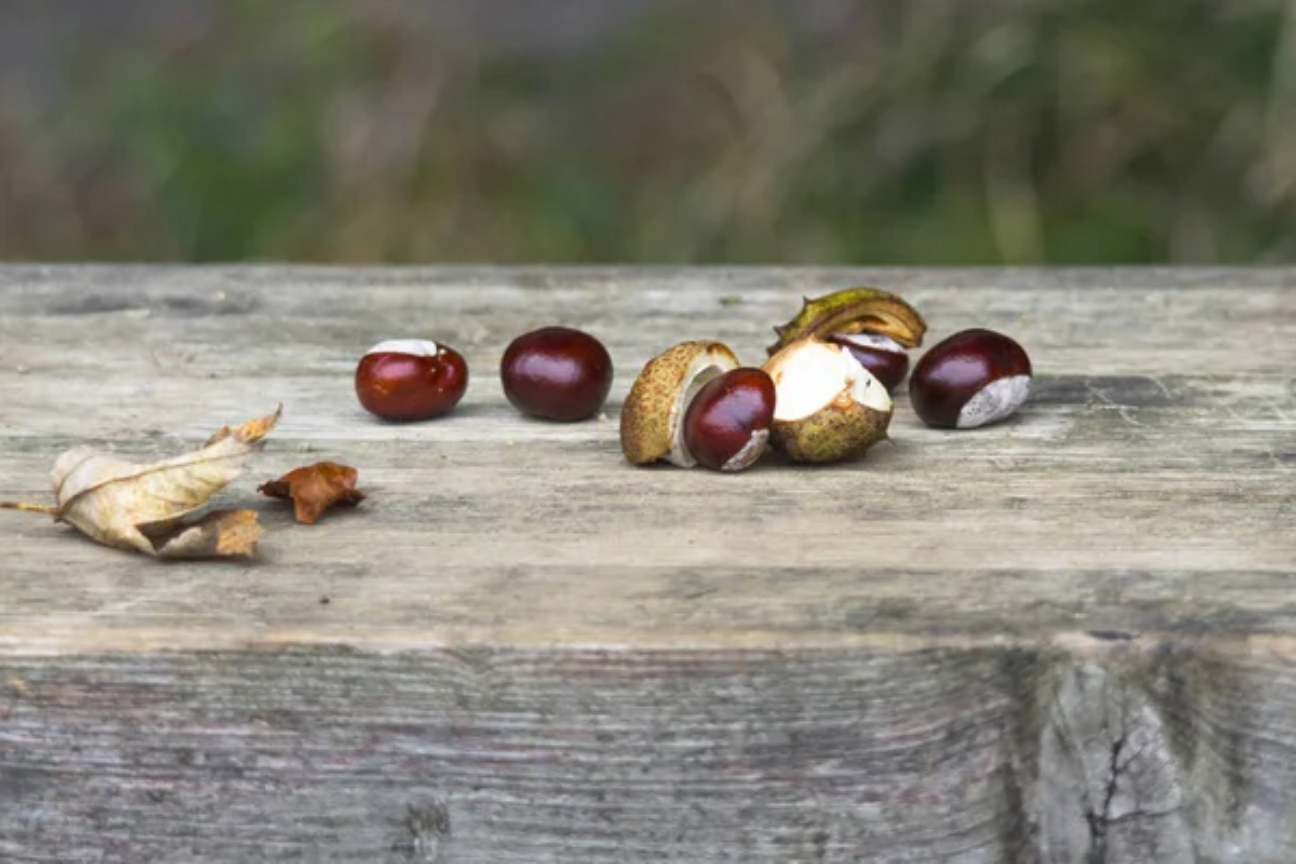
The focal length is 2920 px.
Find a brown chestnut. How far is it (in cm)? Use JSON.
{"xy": [970, 381], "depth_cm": 77.3}
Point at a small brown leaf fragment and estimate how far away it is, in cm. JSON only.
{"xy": [316, 489], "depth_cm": 69.2}
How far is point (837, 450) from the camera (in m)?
0.738
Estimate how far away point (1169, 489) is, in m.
0.711
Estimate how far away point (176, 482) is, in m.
0.683
